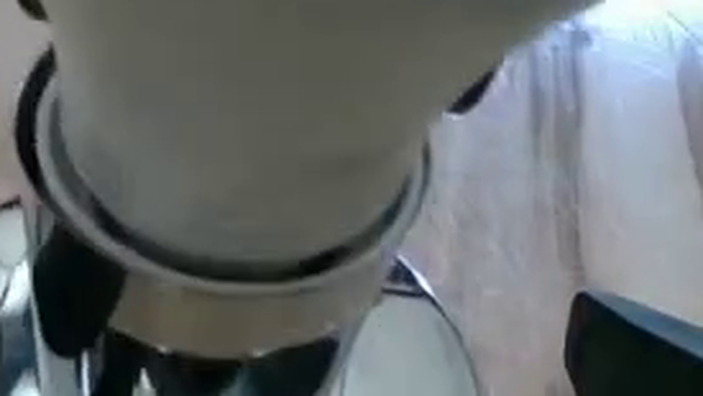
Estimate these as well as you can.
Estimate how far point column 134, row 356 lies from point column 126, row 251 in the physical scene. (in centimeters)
1.3
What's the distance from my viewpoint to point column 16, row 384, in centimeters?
13.2
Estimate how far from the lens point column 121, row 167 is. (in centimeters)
5.9
